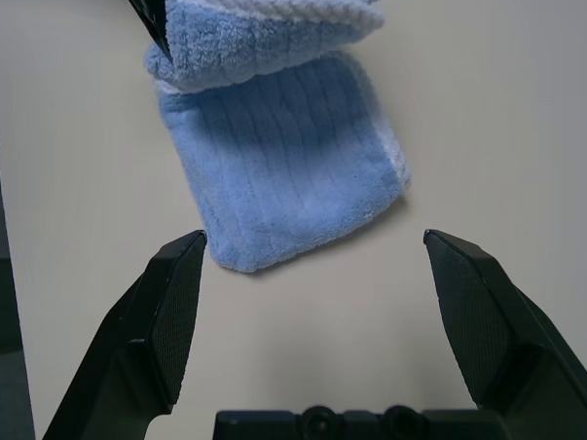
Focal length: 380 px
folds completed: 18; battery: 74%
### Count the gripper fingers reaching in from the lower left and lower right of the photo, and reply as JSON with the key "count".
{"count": 2}

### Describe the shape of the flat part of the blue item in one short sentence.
It is roughly rectangular with rounded corners.

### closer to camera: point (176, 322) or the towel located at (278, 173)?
Point (176, 322)

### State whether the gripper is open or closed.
The gripper is open.

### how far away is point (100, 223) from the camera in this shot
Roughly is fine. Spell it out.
Twenty-six centimetres

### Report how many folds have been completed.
18 folds

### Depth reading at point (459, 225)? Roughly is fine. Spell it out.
Twenty-six centimetres

